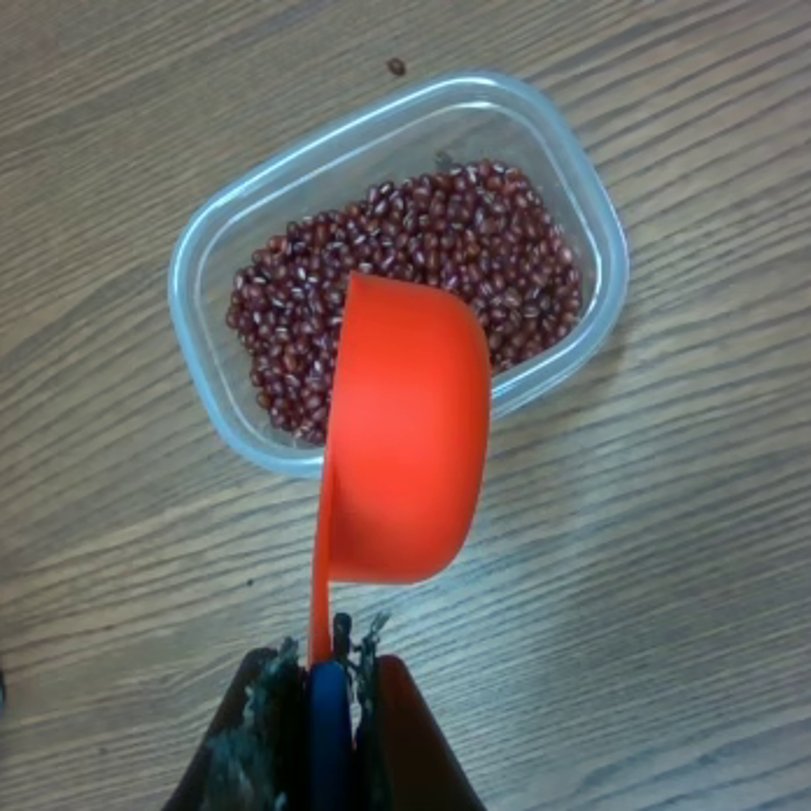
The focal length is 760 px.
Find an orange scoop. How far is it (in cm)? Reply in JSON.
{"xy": [411, 395], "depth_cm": 12.4}
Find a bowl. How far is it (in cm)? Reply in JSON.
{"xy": [474, 115], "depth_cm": 27.6}
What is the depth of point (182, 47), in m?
0.377
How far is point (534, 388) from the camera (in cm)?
25.7
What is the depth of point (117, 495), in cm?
36.7
